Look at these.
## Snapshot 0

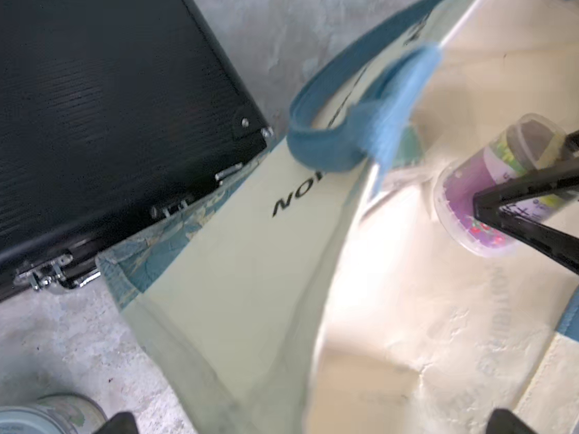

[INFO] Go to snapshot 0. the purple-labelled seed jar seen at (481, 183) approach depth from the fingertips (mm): 149
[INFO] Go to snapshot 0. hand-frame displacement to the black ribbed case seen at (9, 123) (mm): left: 206, up: 39, forward: 179
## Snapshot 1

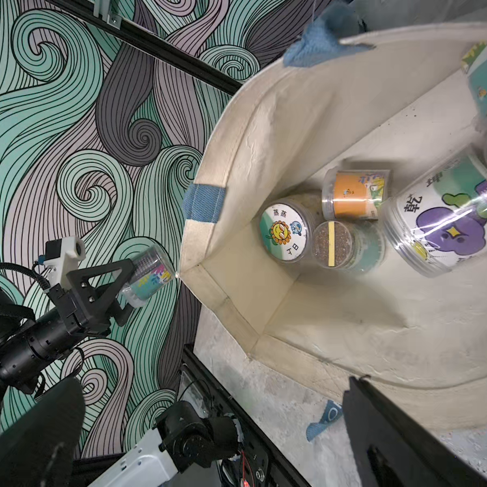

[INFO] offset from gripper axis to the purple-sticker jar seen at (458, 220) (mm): right: 203, up: 3
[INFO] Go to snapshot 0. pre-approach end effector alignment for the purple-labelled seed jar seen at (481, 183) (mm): right: 110, up: 10
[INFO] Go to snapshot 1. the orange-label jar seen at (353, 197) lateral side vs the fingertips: right
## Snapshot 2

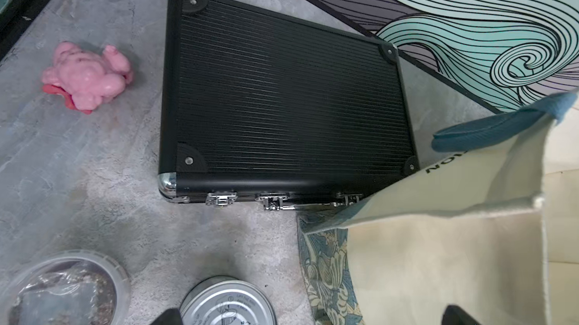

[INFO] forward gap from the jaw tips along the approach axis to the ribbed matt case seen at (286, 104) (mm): 214
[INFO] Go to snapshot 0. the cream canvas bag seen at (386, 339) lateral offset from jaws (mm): right: 66
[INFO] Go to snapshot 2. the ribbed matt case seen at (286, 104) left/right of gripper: left
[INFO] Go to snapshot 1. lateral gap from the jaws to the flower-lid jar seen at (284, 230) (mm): right: 100
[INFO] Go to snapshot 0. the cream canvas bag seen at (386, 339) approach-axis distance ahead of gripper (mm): 171
